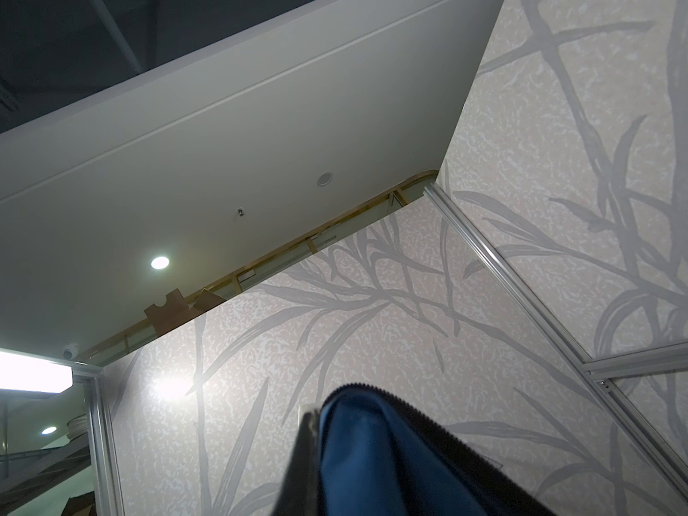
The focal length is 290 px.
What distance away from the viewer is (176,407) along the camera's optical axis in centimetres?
66.2

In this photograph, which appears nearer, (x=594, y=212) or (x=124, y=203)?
(x=594, y=212)

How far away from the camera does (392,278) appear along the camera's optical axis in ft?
2.61

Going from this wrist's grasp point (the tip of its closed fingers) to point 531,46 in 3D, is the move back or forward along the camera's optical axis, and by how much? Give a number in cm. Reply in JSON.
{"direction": "forward", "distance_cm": 41.3}

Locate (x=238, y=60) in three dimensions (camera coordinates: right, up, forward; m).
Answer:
(-0.511, 0.885, 1.358)

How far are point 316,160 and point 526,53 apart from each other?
175.1 cm

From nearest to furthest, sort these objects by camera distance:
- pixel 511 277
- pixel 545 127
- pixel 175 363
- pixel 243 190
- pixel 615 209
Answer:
1. pixel 615 209
2. pixel 545 127
3. pixel 175 363
4. pixel 511 277
5. pixel 243 190

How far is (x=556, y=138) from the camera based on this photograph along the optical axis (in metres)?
0.54

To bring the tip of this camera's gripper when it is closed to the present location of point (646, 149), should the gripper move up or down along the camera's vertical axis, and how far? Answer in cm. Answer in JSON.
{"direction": "up", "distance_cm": 19.3}

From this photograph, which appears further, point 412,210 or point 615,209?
point 412,210

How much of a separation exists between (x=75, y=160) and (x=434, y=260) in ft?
5.40

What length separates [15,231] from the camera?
1.35 meters

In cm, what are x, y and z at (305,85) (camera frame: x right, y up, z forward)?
(-22.5, 92.1, 165.2)

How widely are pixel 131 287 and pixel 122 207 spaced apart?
0.79 m

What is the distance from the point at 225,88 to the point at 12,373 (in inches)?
53.94

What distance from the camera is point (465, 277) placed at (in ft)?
2.60

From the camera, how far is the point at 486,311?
2.473 feet

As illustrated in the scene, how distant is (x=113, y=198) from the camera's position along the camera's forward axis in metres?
1.51

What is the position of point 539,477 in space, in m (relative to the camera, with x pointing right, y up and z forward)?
(0.386, -0.410, 0.613)

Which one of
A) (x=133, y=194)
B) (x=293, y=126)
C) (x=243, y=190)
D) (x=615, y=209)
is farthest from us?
(x=243, y=190)

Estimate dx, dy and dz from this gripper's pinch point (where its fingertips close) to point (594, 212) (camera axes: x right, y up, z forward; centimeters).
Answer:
(43.8, 12.4, 44.9)

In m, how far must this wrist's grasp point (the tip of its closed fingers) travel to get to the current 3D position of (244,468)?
0.68

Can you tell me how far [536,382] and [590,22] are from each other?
0.62 metres

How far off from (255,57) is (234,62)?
0.10 metres

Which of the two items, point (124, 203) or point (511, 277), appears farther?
point (124, 203)

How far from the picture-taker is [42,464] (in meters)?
1.61

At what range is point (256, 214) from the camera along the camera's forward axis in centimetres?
224.0
